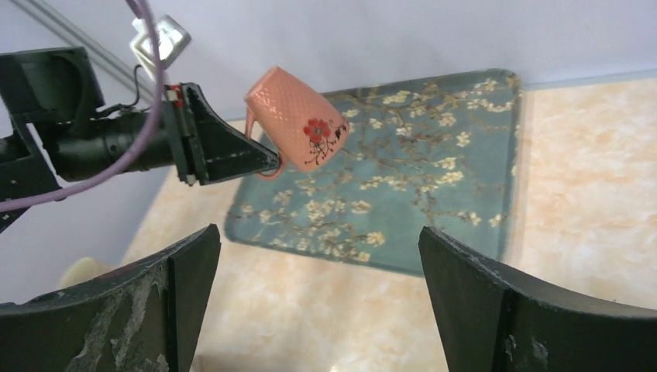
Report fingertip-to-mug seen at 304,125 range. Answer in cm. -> 21.9 cm
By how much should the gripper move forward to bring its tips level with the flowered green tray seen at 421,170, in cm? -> 23.5 cm
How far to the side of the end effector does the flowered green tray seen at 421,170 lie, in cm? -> 13.2 cm right
